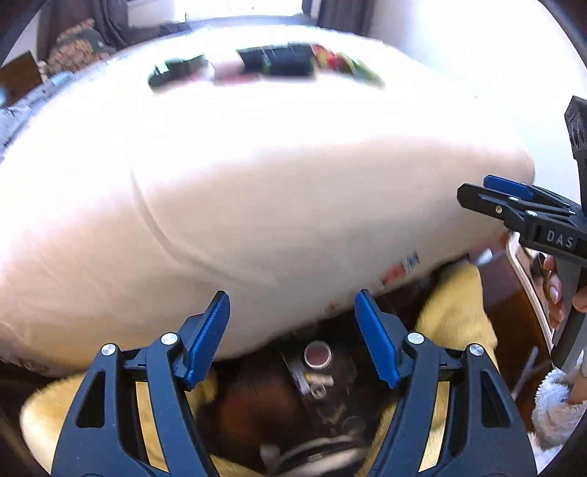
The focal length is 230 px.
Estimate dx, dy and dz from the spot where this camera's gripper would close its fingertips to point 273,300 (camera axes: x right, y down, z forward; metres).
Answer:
(-0.014, 0.011, 0.025)

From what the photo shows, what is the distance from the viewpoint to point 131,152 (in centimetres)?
10.3

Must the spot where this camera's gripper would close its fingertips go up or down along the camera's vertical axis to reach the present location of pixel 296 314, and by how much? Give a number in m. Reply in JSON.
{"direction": "down", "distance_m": 0.034}

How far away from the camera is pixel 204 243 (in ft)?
0.359

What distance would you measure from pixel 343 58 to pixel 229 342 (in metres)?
0.336

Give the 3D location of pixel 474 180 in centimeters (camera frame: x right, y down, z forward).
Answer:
(18.4, -5.7, 17.1)

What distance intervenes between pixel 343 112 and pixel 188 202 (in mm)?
116

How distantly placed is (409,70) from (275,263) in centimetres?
49.5

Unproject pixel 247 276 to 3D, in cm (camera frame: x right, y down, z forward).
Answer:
(-2.7, 2.3, 12.8)

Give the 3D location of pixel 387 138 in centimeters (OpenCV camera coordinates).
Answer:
(6.4, -6.6, 13.3)

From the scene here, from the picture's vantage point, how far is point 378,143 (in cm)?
13.1

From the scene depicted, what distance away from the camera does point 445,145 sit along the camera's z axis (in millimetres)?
152

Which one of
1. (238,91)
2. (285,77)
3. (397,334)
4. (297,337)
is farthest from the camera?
(297,337)

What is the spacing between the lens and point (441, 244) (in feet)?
0.739

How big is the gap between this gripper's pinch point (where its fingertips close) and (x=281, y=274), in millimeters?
15

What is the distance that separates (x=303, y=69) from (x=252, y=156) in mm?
145

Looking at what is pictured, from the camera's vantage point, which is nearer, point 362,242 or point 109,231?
point 109,231

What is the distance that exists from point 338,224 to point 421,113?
0.149m

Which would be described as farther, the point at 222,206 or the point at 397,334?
the point at 222,206

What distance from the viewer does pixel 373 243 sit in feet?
0.514

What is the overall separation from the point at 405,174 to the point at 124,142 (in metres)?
0.192

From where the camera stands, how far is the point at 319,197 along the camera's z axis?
12.3 cm

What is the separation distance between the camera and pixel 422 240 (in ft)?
0.632

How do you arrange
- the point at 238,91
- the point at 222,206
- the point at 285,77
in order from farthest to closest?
the point at 285,77, the point at 238,91, the point at 222,206

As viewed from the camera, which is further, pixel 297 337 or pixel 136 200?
pixel 297 337

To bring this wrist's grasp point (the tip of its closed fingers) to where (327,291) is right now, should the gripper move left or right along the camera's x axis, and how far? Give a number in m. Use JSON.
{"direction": "right", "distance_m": 0.028}

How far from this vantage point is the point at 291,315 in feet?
0.623
